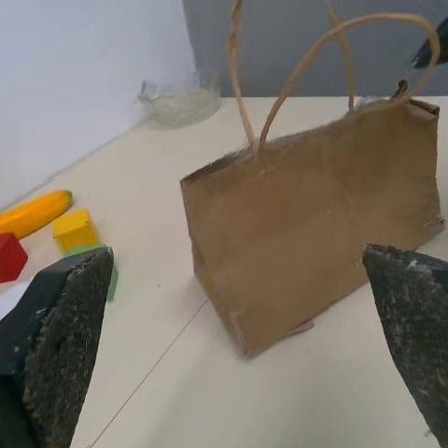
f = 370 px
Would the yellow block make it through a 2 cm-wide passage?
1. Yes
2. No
2

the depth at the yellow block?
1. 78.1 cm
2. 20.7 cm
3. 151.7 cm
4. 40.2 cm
4

